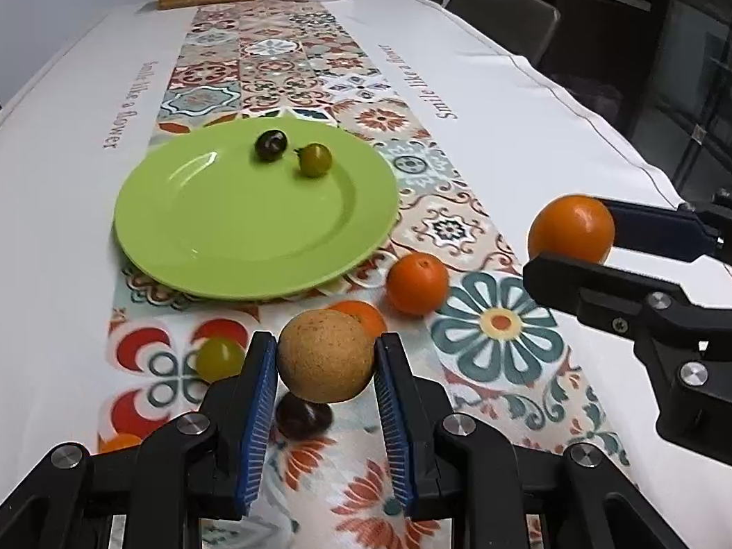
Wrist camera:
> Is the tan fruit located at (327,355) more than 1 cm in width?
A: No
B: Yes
B: Yes
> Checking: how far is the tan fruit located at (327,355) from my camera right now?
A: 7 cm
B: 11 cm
B: 11 cm
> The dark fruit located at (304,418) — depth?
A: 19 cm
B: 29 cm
A: 19 cm
